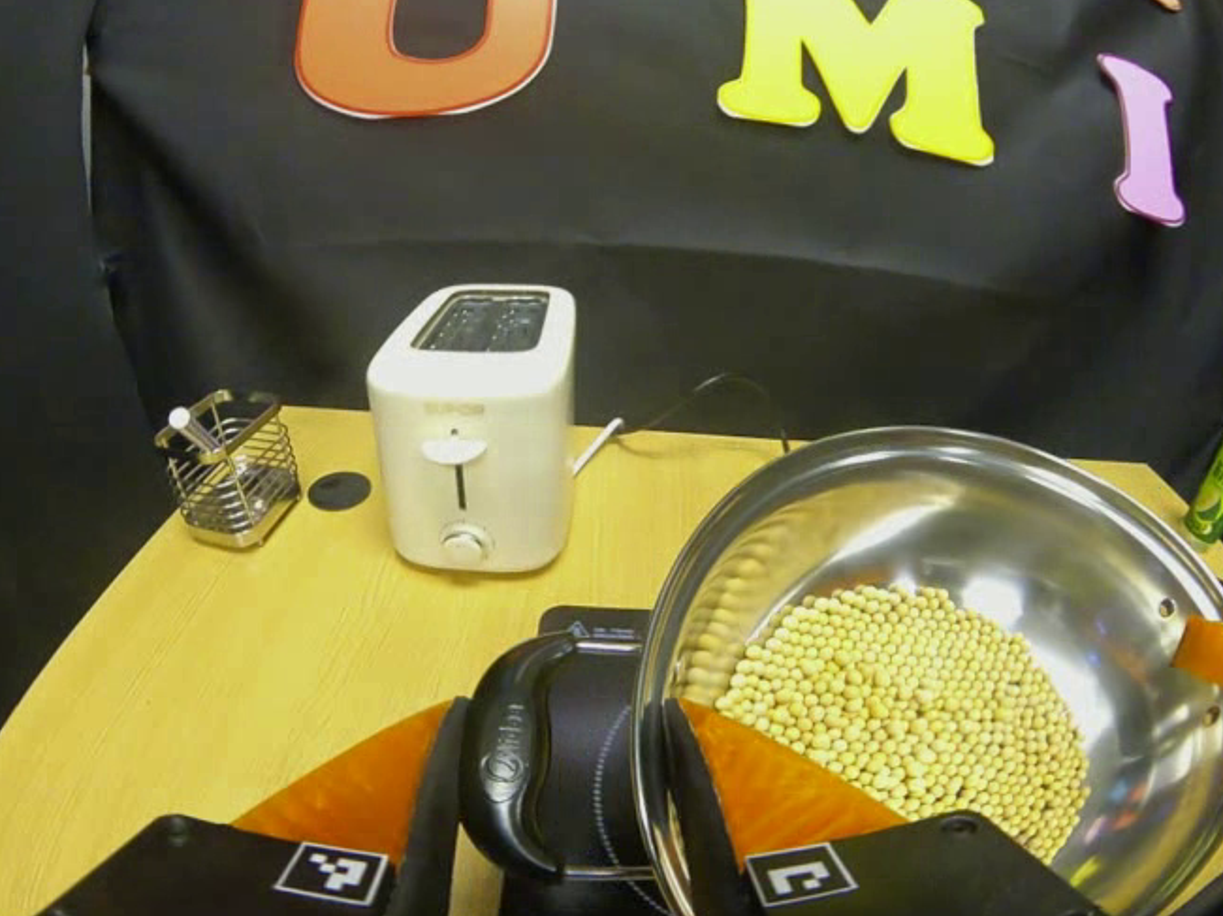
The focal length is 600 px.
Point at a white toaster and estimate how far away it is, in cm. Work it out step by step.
Position in the image: (467, 379)
Endpoints: (376, 425), (569, 429)
Span in pixels = sqrt((569 - 376)^2 + (429 - 425)^2) = 193 px
Physical span ≈ 11.0 cm
Distance from the camera = focal length * physical span / span in pixels = 600 * 11.0 / 193 = 34.2 cm
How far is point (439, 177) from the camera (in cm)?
51.9
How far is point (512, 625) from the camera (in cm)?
34.6
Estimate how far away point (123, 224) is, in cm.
45.3
